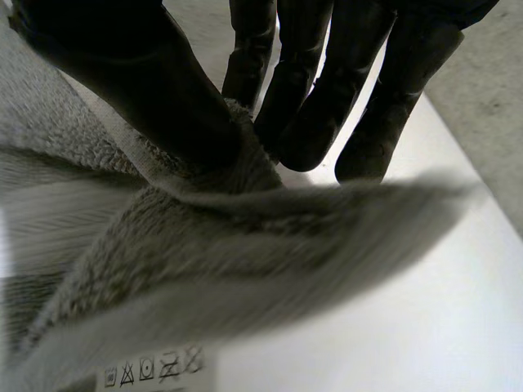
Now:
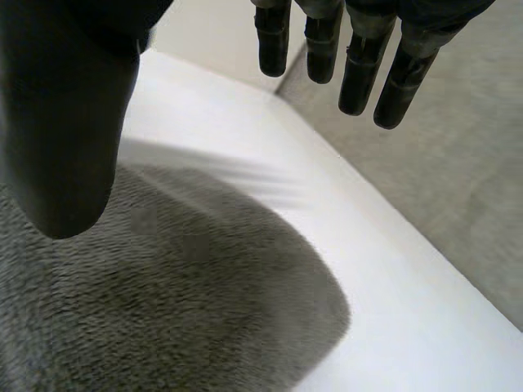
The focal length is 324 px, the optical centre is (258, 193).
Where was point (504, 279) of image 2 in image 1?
[455, 88]
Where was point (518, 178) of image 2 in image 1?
out of view
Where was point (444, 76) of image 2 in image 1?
out of view
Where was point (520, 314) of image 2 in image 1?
[458, 120]
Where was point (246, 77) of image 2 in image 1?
out of view
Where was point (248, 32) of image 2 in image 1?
out of view
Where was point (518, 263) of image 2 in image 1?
[472, 70]
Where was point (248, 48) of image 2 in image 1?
out of view
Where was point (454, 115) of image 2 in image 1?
out of view
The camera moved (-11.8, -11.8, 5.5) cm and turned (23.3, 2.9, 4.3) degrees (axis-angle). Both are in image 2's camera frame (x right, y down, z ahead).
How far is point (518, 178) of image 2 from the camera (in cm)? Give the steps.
In image 1: out of view, so can't triangulate
Depth ≈ 54.6 cm
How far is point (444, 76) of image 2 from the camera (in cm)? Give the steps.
In image 1: out of view, so can't triangulate
Depth ≈ 63.8 cm
